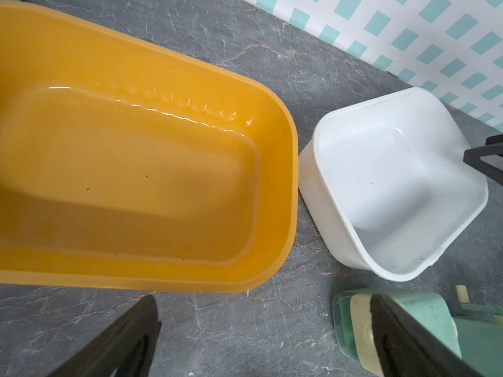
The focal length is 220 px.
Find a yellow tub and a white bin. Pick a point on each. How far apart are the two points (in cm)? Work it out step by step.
Yellow tub: pixel (124, 153), depth ≈ 19.8 cm
White bin: pixel (392, 193), depth ≈ 30.2 cm
Gap across the image ≈ 31.1 cm
Depth gap = 30.2 - 19.8 = 10.4 cm
Straight-line distance = sqrt(gap across the image^2 + depth gap^2) = sqrt(31.1^2 + 10.4^2) = 32.8 cm
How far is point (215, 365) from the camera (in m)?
0.177
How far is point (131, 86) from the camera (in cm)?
19.6
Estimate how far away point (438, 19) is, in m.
0.339
